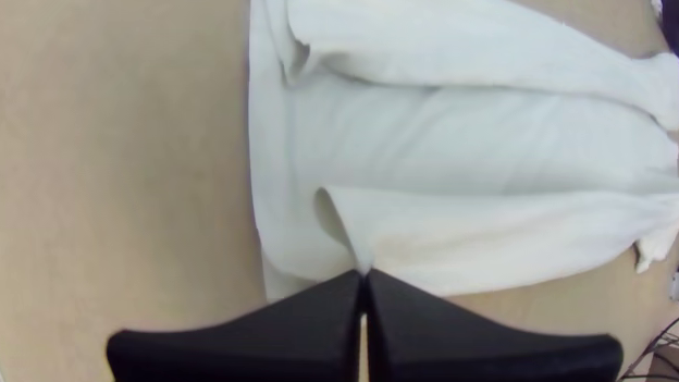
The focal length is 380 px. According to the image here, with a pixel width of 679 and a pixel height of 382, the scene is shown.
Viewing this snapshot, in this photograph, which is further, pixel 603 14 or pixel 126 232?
pixel 603 14

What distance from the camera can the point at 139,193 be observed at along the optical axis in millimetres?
184

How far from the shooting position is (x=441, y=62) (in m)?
0.241

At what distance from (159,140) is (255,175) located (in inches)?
2.28

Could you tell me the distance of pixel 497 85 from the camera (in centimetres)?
26.6

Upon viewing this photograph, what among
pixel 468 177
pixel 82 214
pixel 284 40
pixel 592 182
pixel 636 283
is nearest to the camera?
pixel 82 214

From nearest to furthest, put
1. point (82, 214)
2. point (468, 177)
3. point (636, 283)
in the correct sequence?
point (82, 214), point (468, 177), point (636, 283)

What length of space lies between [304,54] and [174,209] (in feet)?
0.381

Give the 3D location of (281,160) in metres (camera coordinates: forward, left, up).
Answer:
(0.212, 0.033, 0.017)

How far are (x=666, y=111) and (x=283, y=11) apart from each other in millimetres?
547

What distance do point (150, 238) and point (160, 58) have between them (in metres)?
0.100

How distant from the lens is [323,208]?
0.217 meters

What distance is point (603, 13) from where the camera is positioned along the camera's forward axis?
1.160 ft

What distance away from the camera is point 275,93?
209mm

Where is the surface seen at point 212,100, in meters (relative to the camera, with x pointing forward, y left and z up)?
(0.197, 0.071, 0.050)

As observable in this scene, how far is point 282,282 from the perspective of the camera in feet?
0.698

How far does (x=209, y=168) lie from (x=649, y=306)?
653 millimetres

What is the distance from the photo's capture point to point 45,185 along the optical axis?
162mm

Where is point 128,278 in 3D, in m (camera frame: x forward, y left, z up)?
(0.182, 0.118, -0.049)

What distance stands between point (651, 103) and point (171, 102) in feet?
1.792

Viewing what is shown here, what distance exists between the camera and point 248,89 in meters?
0.204

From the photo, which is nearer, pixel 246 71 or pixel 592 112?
pixel 246 71

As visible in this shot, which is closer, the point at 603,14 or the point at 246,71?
the point at 246,71
